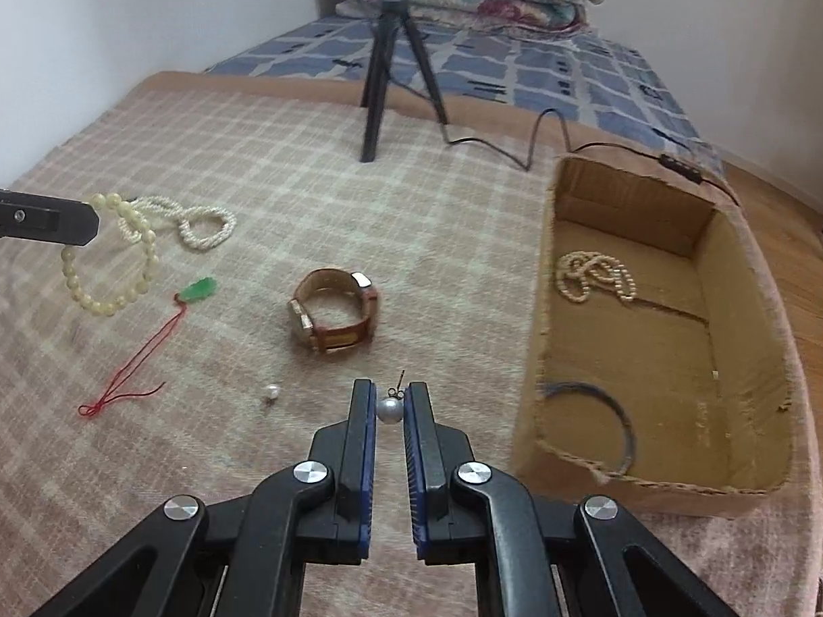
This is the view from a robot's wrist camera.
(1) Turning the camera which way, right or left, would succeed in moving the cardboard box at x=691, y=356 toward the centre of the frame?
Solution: right
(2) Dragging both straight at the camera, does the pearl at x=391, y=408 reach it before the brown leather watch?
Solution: yes
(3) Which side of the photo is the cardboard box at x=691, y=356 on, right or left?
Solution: right
